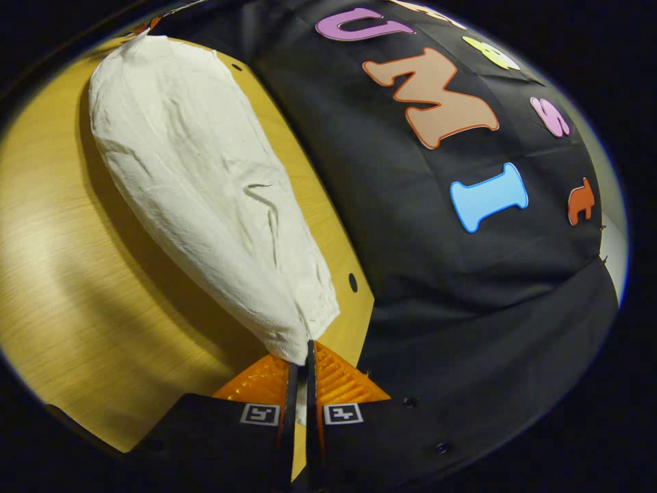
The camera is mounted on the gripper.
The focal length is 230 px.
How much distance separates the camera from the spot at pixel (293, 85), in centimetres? 55.7cm
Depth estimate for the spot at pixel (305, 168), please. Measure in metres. 0.602m
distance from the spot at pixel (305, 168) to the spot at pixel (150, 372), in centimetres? 62.6cm
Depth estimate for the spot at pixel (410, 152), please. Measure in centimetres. 56.6cm
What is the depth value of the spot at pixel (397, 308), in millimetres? 725mm
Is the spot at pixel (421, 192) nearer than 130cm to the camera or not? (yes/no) yes
